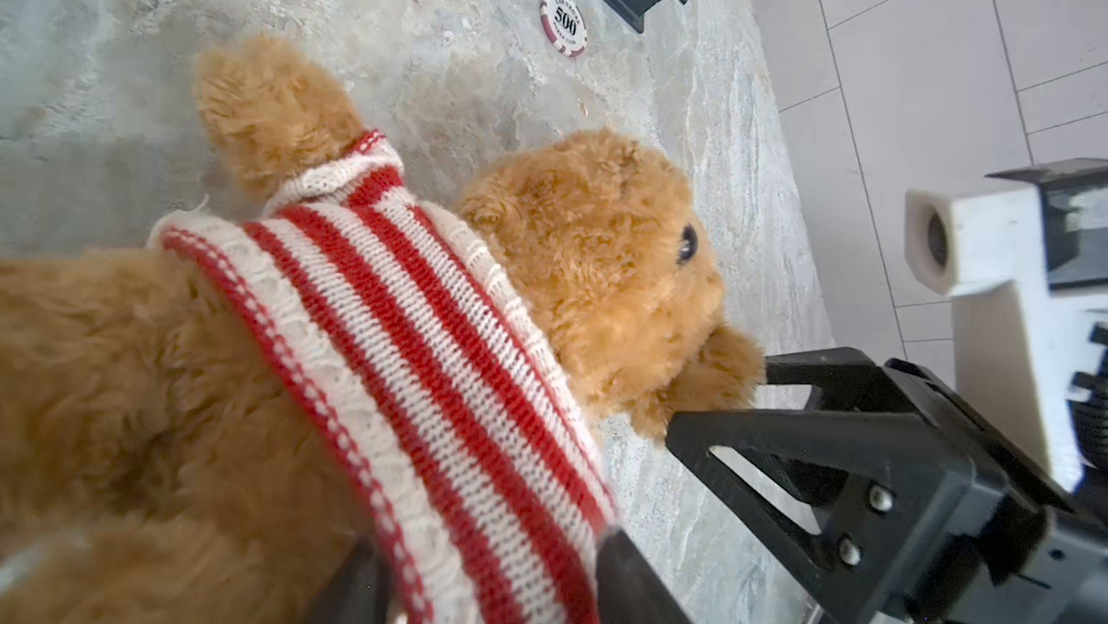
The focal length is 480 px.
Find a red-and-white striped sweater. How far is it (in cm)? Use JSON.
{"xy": [380, 304], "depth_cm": 9.8}
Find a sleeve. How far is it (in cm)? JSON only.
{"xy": [365, 173], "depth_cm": 13.5}
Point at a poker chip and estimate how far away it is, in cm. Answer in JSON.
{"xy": [565, 28], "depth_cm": 30.8}
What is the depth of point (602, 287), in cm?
15.0
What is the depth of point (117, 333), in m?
0.092
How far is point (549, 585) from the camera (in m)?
0.086
